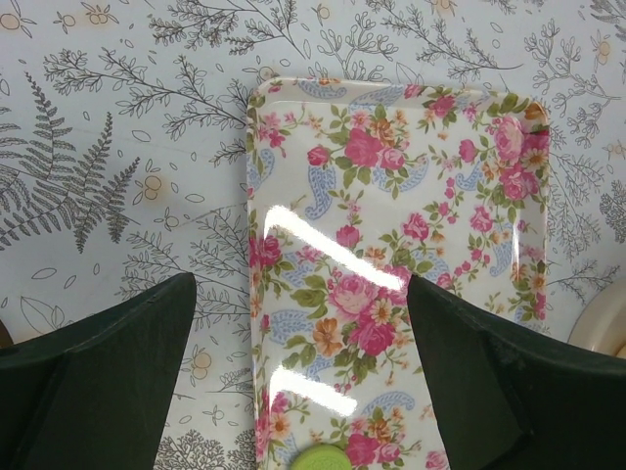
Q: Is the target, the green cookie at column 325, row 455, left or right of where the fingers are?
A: right
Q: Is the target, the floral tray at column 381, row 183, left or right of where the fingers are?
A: right
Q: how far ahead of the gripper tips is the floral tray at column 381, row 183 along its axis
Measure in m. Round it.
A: about 0.11 metres
